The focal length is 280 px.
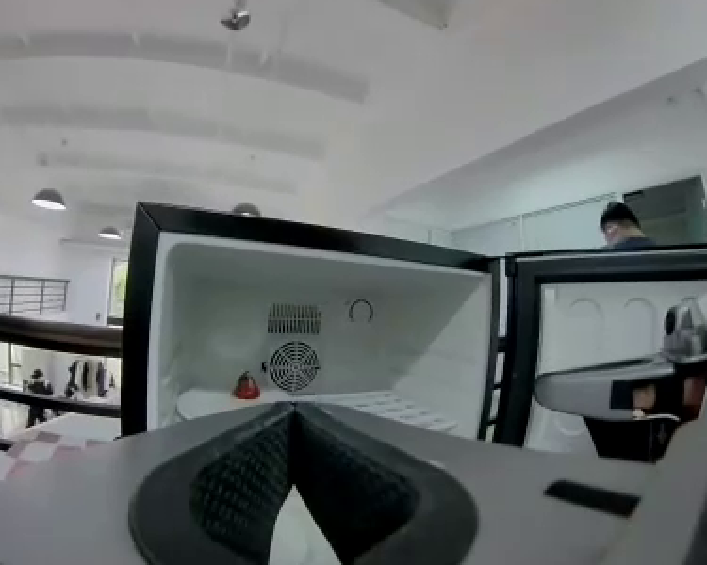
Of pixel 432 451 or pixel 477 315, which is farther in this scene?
pixel 477 315

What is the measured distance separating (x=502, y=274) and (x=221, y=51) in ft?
10.605

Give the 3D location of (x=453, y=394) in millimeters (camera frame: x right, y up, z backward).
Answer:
(142, -155, -385)

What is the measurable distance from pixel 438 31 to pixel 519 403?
3.113 m

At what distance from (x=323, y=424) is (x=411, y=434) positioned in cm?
3.1

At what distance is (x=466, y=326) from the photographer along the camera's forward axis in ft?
1.248

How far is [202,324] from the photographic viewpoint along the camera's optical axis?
1.220ft

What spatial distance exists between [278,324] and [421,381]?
240mm

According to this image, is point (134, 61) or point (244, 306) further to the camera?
point (134, 61)

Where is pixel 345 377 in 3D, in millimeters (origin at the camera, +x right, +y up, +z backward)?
(-10, -165, -484)

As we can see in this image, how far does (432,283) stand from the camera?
37.2cm

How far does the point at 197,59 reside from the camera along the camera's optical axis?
2137 millimetres

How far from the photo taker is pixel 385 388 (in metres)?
0.501

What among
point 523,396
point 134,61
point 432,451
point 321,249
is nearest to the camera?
point 432,451

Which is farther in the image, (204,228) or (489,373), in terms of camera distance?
(489,373)

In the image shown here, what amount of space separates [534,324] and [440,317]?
0.448 feet

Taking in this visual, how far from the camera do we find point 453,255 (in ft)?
1.066

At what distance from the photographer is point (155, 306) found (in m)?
0.175

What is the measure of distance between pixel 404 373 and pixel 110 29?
3577 millimetres

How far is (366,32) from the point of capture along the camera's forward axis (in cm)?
214.9

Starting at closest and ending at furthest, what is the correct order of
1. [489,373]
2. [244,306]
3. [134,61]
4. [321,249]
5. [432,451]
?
[432,451]
[321,249]
[489,373]
[244,306]
[134,61]

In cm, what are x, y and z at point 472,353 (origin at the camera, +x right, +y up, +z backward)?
(15.7, -9.2, -36.8)

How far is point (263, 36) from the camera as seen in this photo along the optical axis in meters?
2.054
